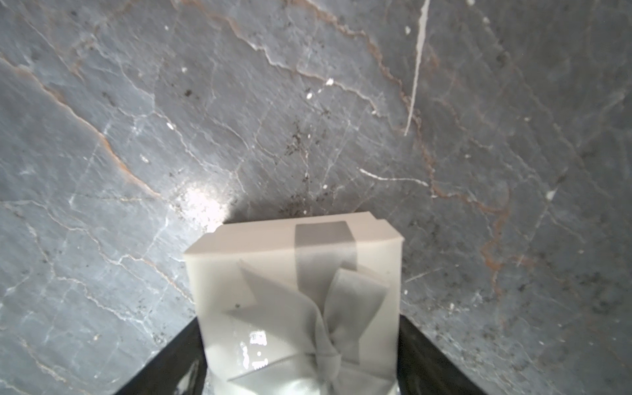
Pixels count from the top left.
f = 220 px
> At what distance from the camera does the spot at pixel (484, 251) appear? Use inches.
Somewhere near 4.3 inches.
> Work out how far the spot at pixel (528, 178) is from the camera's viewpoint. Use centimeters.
Somewhere near 10.2 centimeters.
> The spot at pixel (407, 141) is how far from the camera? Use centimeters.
Somewhere near 9.7 centimeters.
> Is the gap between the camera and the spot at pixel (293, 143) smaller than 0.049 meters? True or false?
False.
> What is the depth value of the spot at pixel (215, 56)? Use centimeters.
8.8 centimeters from the camera.
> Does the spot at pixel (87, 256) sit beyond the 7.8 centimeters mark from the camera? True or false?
True.
